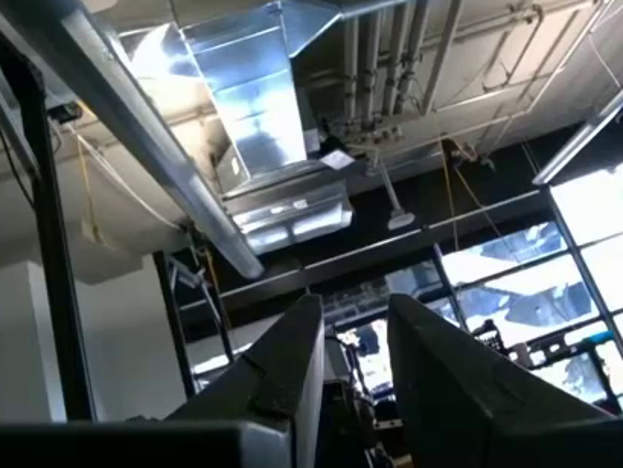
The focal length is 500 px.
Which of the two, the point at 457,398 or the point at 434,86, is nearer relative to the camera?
the point at 457,398

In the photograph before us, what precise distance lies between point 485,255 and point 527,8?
2039 millimetres

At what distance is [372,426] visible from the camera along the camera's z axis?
0.625 m

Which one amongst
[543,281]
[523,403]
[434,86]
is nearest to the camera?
[523,403]

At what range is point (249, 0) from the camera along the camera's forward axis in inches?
73.85

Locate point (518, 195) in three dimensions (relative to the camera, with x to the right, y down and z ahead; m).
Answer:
(1.858, -0.340, 4.387)

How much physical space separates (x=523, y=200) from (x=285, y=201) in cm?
219.2

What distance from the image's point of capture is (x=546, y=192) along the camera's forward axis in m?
4.395

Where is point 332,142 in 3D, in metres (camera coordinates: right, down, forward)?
(0.147, -0.623, 3.388)

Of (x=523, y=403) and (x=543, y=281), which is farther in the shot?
(x=543, y=281)

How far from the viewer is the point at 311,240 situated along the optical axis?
13.952ft

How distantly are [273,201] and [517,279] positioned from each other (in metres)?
2.201

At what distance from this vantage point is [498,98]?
3668 mm

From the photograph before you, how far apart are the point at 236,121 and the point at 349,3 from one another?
2.614ft

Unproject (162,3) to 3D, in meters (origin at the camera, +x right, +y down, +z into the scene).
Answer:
(-0.551, -0.850, 1.841)

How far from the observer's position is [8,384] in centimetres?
304.2

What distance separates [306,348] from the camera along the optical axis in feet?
0.259

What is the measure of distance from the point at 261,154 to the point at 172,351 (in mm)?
1690

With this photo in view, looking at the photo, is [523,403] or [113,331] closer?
[523,403]

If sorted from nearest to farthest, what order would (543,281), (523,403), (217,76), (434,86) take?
(523,403), (217,76), (434,86), (543,281)

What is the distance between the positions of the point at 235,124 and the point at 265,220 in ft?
4.394

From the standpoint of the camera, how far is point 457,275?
4.192 meters

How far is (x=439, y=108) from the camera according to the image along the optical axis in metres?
3.569
